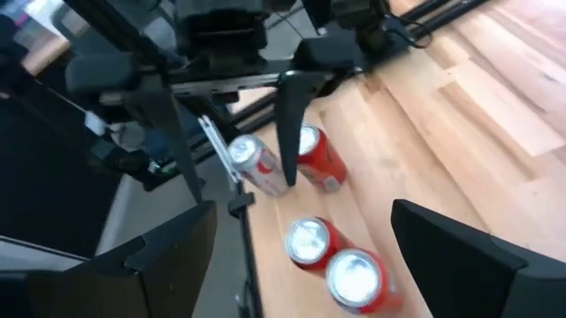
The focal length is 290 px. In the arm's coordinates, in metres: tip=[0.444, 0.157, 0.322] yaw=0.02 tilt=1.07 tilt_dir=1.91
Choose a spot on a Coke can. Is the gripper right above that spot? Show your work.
Coke can: pixel (363, 287)
Going straight down, the gripper lands at: (424, 316)
Gap right in the picture ≈ -0.037 m
Gap up in the picture ≈ 0.014 m
Picture right, in the arm's axes = (cos(yaw), sin(yaw)) = (cos(0.02), sin(0.02)) = (1.000, 0.020)
Picture up, in the arm's axes = (-sin(yaw), cos(yaw)) = (-0.020, 1.000)
Move = gap right × picture right + gap up × picture up = -0.037 × (1.000, 0.020) + 0.014 × (-0.020, 1.000) = (-0.037, 0.013) m
Target = tip + move = (0.444, 0.157) + (-0.037, 0.013) = (0.407, 0.170) m
Distance to move = √((-0.037)² + 0.013²) = 0.039 m
Lined up (within 0.02 m)? 0.039 ≥ 0.02, so no
